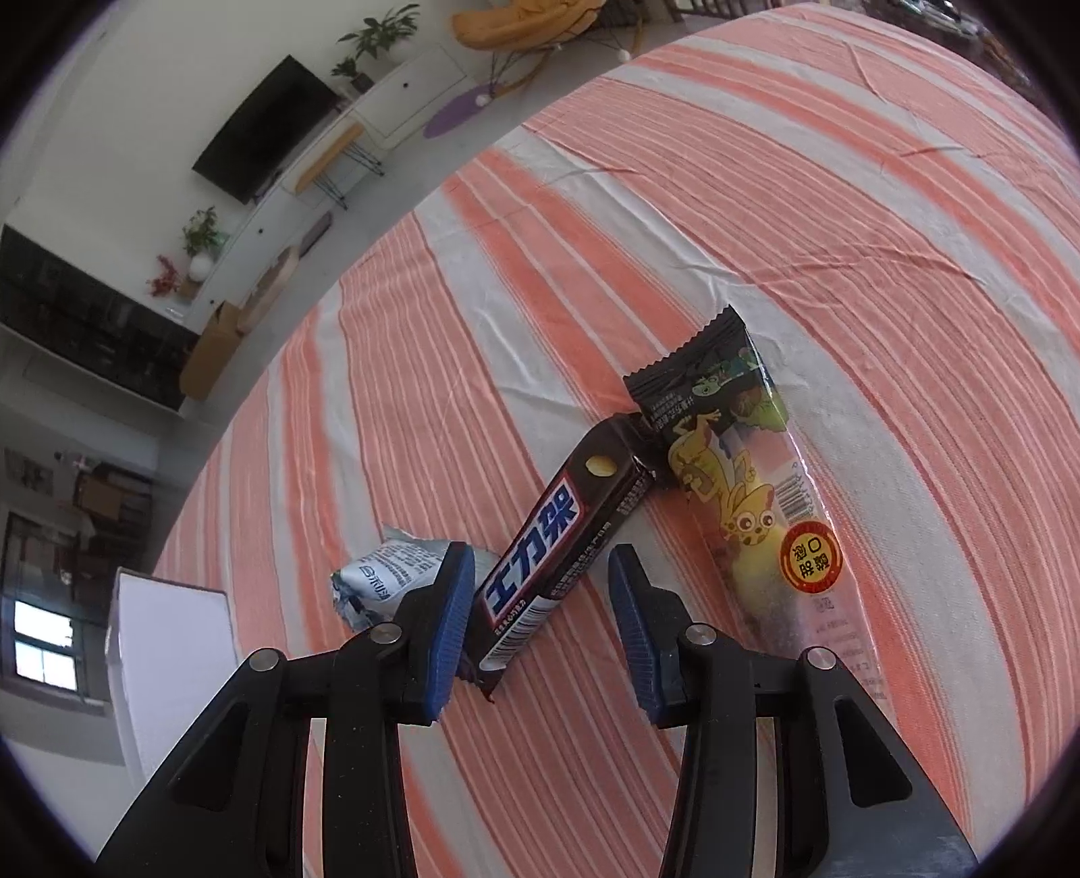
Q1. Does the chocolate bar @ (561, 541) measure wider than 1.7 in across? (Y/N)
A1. N

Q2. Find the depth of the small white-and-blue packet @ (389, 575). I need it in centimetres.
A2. 12.4

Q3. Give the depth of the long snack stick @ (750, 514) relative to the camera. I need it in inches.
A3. 3.8

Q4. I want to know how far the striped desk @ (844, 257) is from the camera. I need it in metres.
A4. 0.110

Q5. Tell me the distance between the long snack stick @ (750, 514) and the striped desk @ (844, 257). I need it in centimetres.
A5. 10.6

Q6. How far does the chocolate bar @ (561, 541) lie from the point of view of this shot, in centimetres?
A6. 11.7

